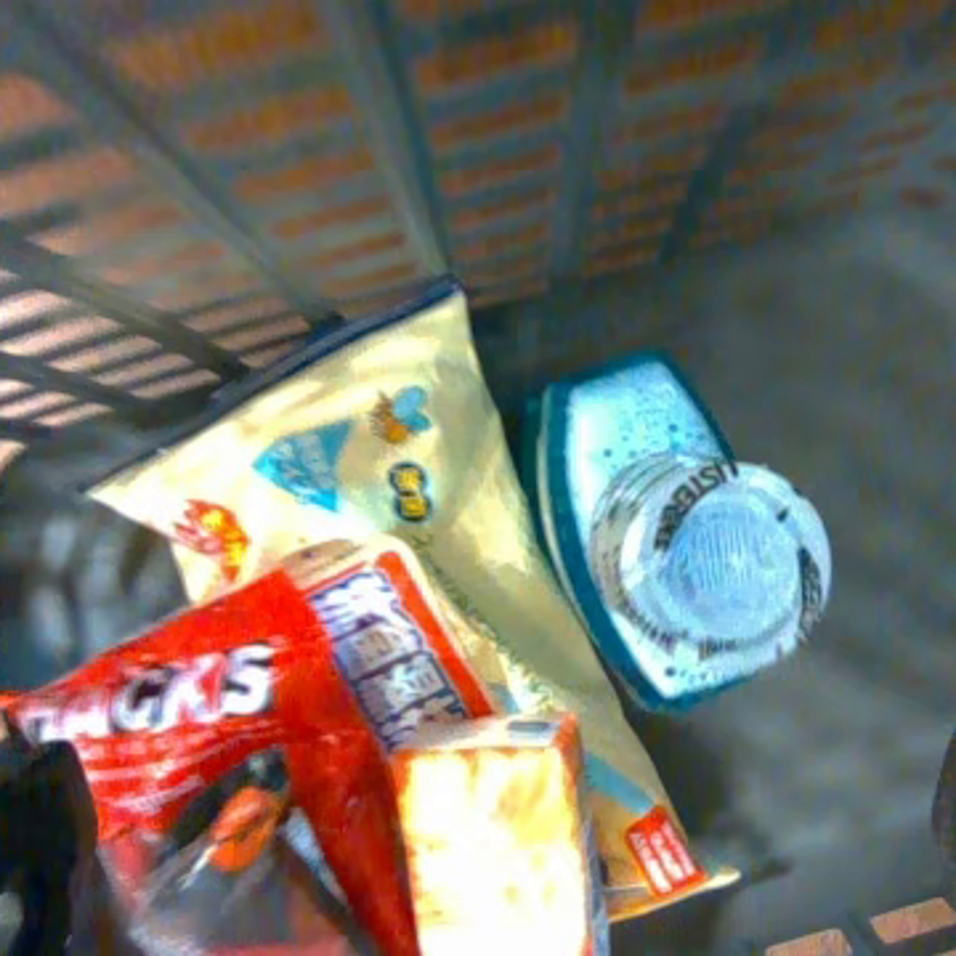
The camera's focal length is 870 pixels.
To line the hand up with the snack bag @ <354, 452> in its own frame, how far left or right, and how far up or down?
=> The sideways and vertical offset from the gripper's axis to the snack bag @ <354, 452> is 4.7 centimeters to the left and 2.9 centimeters down.
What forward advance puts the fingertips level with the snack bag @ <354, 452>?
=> About 15.2 centimeters along the axis.
